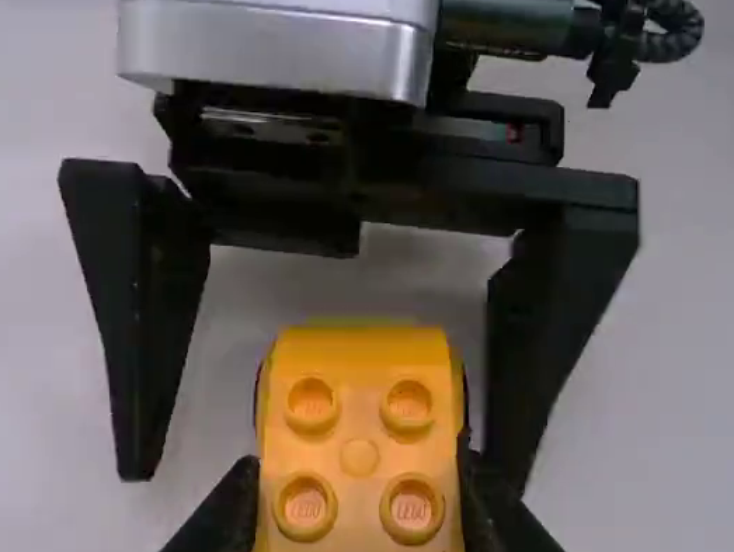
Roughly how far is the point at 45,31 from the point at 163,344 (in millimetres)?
276

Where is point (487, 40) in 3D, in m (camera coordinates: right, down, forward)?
(0.023, -0.045, 0.106)

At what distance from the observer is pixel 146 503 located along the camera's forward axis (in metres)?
0.16

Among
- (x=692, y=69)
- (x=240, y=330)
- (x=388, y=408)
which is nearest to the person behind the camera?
(x=388, y=408)

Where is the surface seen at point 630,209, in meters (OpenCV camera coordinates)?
(0.060, -0.015, 0.125)

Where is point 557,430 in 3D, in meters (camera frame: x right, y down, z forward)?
(0.060, 0.049, 0.173)

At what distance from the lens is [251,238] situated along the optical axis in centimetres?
16.8

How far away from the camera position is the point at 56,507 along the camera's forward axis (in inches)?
6.27

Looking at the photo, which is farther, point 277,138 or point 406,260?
point 406,260

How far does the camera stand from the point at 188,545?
6.3 cm

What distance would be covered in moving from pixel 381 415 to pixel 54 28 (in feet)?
1.12

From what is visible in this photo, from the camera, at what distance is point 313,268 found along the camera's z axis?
0.692 feet

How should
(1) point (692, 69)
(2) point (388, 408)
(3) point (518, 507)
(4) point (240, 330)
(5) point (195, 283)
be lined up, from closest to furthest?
1. (3) point (518, 507)
2. (2) point (388, 408)
3. (5) point (195, 283)
4. (4) point (240, 330)
5. (1) point (692, 69)

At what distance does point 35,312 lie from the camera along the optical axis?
201mm

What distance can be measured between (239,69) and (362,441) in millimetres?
62

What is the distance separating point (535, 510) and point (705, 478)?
0.173 ft

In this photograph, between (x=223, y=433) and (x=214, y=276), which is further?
(x=214, y=276)

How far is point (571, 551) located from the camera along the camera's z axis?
15.2cm

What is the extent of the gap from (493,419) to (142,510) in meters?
0.11

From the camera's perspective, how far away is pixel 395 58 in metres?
0.08

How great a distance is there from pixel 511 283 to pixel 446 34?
7.6cm

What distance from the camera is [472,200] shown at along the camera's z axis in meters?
0.13

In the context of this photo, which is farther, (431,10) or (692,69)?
(692,69)
